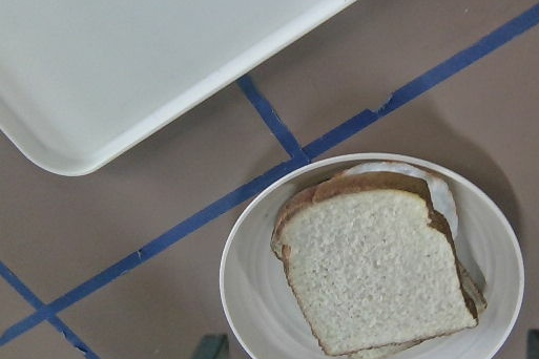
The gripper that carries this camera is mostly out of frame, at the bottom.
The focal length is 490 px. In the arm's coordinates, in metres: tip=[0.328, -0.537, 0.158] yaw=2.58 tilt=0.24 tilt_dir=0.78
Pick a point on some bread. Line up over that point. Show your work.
Bread: pixel (363, 243)
Where the gripper would land: (371, 200)
Gap right in the image ≈ -0.005 m
Gap up in the image ≈ -0.028 m
Image right, in the arm's axes = (cos(yaw), sin(yaw)) = (cos(2.58), sin(2.58)) = (-0.846, 0.533)
Image up, in the arm's axes = (-sin(yaw), cos(yaw)) = (-0.533, -0.846)
Move = gap right * image right + gap up * image up = -0.005 * (-0.846, 0.533) + (-0.028) * (-0.533, -0.846) = (0.019, 0.021) m
Target = tip + move = (0.328, -0.537) + (0.019, 0.021) = (0.347, -0.516) m
Distance to move = sqrt(0.019^2 + 0.021^2) = 0.028 m
Already lined up (within 0.02 m)? 0.028 >= 0.02, so no
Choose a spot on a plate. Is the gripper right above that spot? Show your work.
Plate: pixel (265, 318)
Where the gripper would land: (371, 200)
Gap right in the image ≈ -0.076 m
Gap up in the image ≈ -0.113 m
Image right, in the arm's axes = (cos(yaw), sin(yaw)) = (cos(2.58), sin(2.58)) = (-0.846, 0.533)
Image up, in the arm's axes = (-sin(yaw), cos(yaw)) = (-0.533, -0.846)
Move = gap right * image right + gap up * image up = -0.076 * (-0.846, 0.533) + (-0.113) * (-0.533, -0.846) = (0.125, 0.055) m
Target = tip + move = (0.328, -0.537) + (0.125, 0.055) = (0.453, -0.482) m
Distance to move = sqrt(0.125^2 + 0.055^2) = 0.137 m
Lined up (within 0.02 m)? 0.137 >= 0.02, so no
